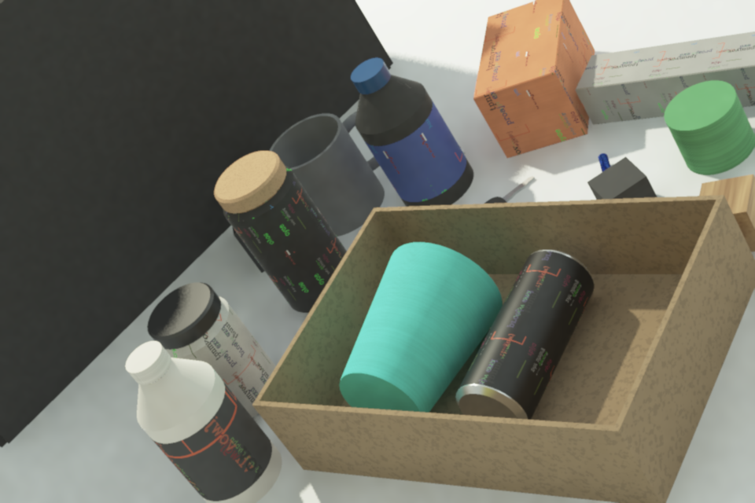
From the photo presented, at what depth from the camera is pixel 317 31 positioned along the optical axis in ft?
4.81

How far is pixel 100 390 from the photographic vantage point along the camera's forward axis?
136.2 centimetres

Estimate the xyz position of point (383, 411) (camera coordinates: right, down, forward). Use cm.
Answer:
(0.4, 10.7, 103.9)

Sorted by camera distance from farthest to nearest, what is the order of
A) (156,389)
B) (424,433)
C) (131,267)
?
(131,267) > (156,389) > (424,433)

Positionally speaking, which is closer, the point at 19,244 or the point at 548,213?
the point at 548,213

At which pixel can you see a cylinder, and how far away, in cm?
[710,127], 114.5 cm

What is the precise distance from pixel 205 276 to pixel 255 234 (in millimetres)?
194

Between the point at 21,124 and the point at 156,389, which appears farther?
the point at 21,124

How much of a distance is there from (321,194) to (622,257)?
1.011 ft

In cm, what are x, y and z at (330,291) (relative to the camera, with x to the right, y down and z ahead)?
(-3.5, 3.1, 117.5)

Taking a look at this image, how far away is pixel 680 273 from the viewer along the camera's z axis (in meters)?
1.11

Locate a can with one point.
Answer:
(527, 338)

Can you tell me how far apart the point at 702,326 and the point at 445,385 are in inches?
7.54

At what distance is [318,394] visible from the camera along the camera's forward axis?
1162 mm

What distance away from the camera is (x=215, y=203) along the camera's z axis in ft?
4.73

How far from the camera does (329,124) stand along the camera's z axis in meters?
1.36

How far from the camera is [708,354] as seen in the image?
1.01 metres

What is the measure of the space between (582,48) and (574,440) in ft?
1.59

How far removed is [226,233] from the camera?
145.1 cm
